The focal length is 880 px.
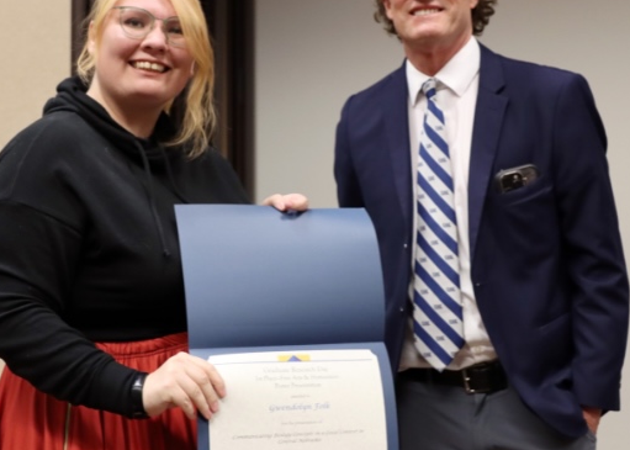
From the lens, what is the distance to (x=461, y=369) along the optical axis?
1637mm

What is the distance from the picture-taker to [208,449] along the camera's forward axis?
1197mm

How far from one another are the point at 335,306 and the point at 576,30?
2569 mm

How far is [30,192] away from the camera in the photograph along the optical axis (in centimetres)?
122

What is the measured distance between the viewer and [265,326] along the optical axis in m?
1.29

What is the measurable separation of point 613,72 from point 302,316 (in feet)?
8.41

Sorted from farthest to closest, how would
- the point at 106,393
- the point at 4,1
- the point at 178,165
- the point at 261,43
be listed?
the point at 261,43 > the point at 4,1 > the point at 178,165 > the point at 106,393

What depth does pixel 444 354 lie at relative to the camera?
5.24 feet

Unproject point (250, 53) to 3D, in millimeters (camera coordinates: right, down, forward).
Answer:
(-298, -797, 4045)

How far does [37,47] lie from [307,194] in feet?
4.72

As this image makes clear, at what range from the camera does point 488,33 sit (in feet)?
11.9

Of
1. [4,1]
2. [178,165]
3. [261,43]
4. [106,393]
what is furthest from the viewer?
[261,43]

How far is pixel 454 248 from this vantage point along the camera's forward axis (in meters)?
1.62

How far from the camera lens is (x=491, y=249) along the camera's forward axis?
62.4 inches

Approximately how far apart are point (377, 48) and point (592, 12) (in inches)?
35.9

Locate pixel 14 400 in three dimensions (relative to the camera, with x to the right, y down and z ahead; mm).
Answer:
(-453, 263, 1313)

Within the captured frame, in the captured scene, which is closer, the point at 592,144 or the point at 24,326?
the point at 24,326

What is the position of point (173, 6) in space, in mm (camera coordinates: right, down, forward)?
(-228, -351, 1391)

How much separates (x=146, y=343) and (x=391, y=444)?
0.39m

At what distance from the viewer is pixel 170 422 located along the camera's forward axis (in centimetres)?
133

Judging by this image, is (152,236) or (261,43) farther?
(261,43)

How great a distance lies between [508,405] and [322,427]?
0.48 m
